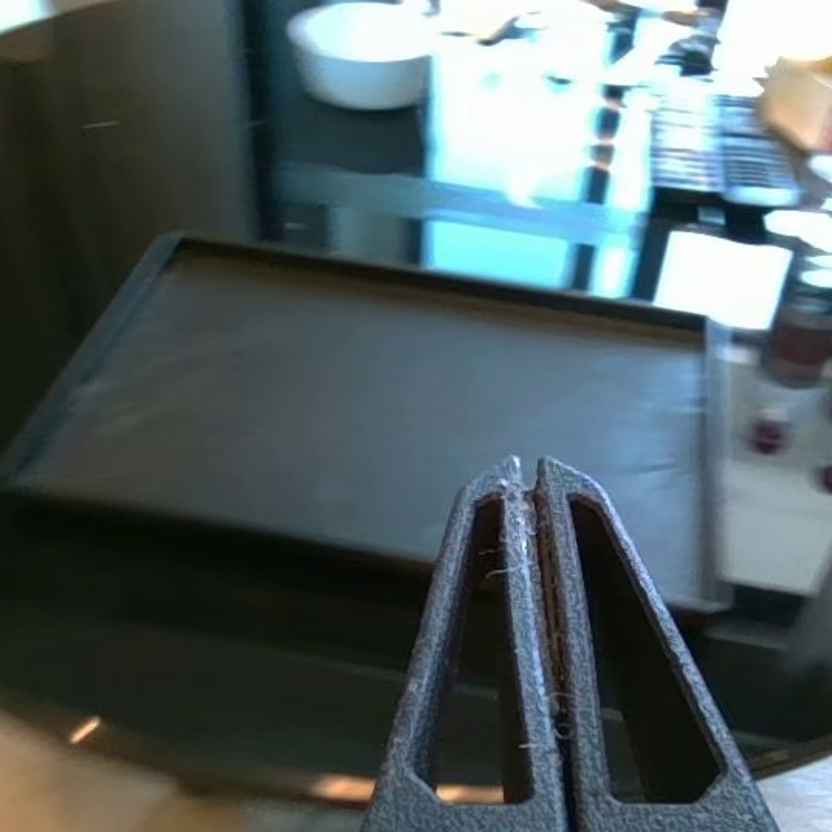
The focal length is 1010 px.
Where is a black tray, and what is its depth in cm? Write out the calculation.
Position in the image: (293, 391)
Endpoints: (68, 365), (712, 465)
Span in pixels = sqrt((712 - 68)**2 + (465 - 365)**2) = 652 px
Actual span ~ 36.2 cm
Distance from the camera = focal length * actual span / span in pixels = 1010 * 36.2 / 652 = 56.1 cm
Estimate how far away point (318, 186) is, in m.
0.737
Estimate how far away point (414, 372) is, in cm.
58.2
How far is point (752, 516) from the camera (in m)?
0.527
